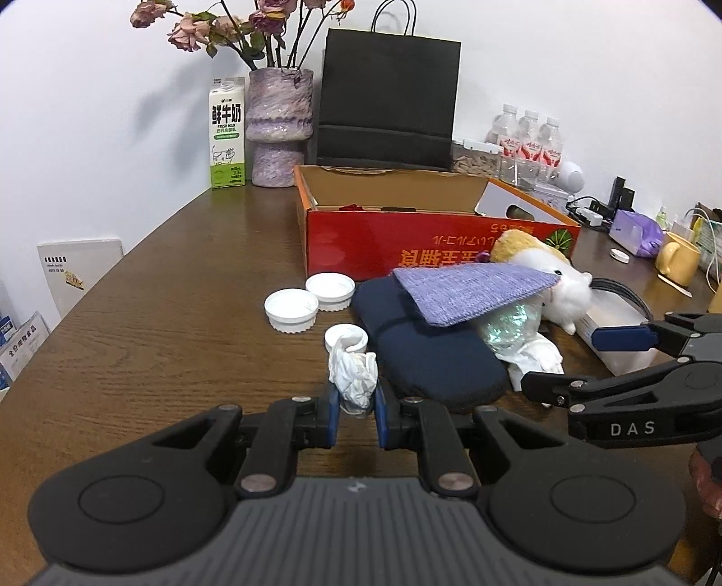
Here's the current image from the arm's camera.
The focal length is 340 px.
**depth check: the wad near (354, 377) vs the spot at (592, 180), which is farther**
the spot at (592, 180)

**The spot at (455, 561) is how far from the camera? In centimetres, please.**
roughly 3.8 centimetres

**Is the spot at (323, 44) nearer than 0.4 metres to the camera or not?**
nope

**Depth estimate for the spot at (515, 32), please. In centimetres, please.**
roughly 52.0 centimetres

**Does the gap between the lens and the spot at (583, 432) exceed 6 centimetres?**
yep

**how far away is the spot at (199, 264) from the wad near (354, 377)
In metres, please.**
roughly 0.275 metres

